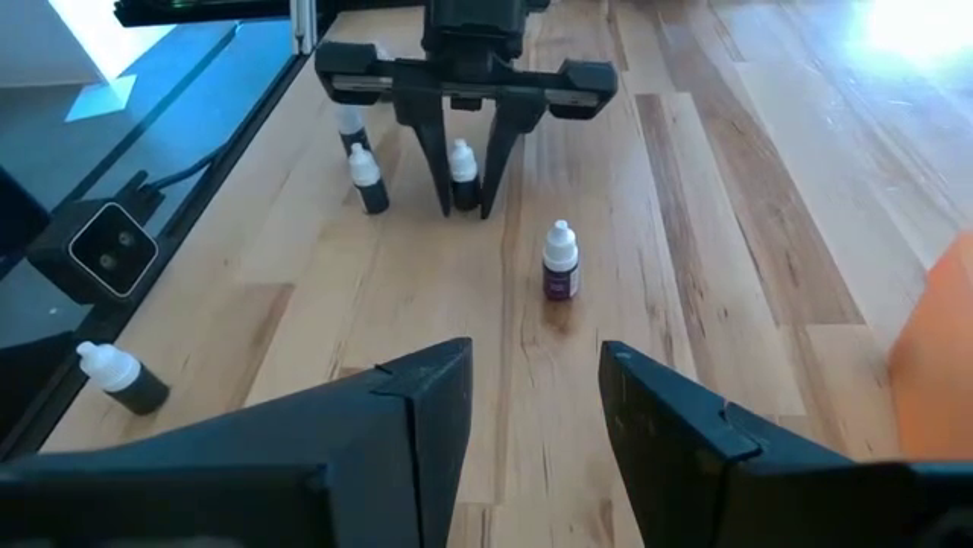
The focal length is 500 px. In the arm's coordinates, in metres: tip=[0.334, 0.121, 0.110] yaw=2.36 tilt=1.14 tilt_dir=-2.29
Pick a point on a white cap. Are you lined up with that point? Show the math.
White cap: at (110, 364)
Going straight down, the gripper lands at: (565, 536)
Gap right in the picture ≈ -0.196 m
Gap up in the picture ≈ 0.063 m
Picture right, in the arm's axes = (cos(yaw), sin(yaw)) = (cos(2.36), sin(2.36)) = (-0.710, 0.704)
Picture up, in the arm's axes = (-sin(yaw), cos(yaw)) = (-0.704, -0.710)
Move = gap right · picture right + gap up · picture up = -0.196 · (-0.710, 0.704) + 0.063 · (-0.704, -0.710) = (0.095, -0.183) m
Goal = tip + move = (0.334, 0.121) + (0.095, -0.183) = (0.429, -0.062) m
Distance to move = √(0.095² + (-0.183)²) = 0.206 m
Lined up (within 0.02 m)? 0.206 ≥ 0.02, so no
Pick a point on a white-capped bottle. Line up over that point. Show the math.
White-capped bottle: at (367, 174)
Going straight down, the gripper lands at: (565, 536)
Gap right in the picture ≈ -0.103 m
Gap up in the picture ≈ 0.201 m
Picture right, in the arm's axes = (cos(yaw), sin(yaw)) = (cos(2.36), sin(2.36)) = (-0.710, 0.704)
Picture up, in the arm's axes = (-sin(yaw), cos(yaw)) = (-0.704, -0.710)
Move = gap right · picture right + gap up · picture up = -0.103 · (-0.710, 0.704) + 0.201 · (-0.704, -0.710) = (-0.068, -0.215) m
Goal = tip + move = (0.334, 0.121) + (-0.068, -0.215) = (0.266, -0.094) m
Distance to move = √((-0.068)² + (-0.215)²) = 0.225 m
Already lined up (within 0.02 m)? 0.225 ≥ 0.02, so no
